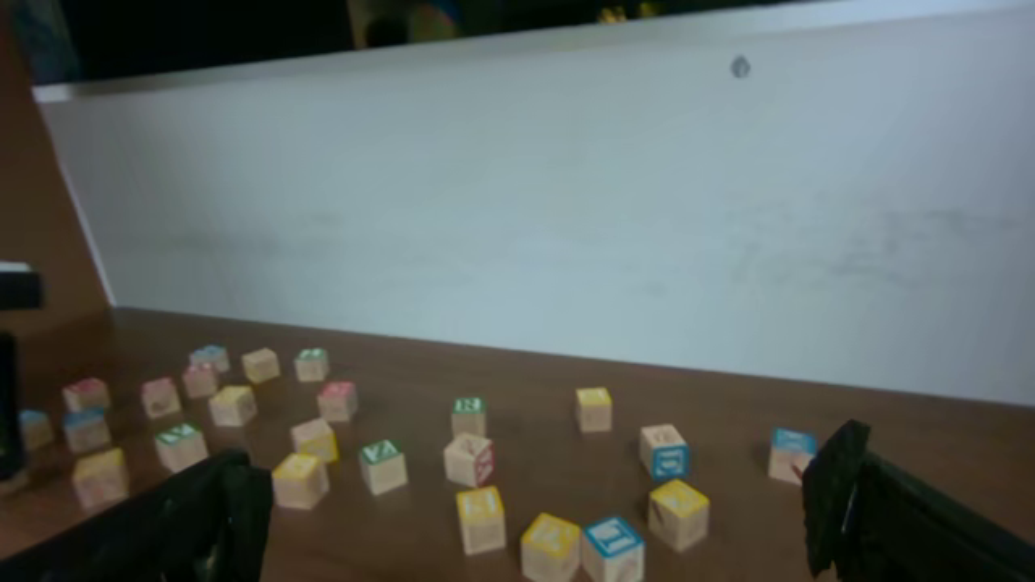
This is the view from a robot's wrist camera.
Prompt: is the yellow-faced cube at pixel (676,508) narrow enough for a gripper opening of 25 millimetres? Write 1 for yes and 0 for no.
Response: 0

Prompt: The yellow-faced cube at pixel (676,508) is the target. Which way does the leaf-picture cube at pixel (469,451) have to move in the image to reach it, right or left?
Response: Right.

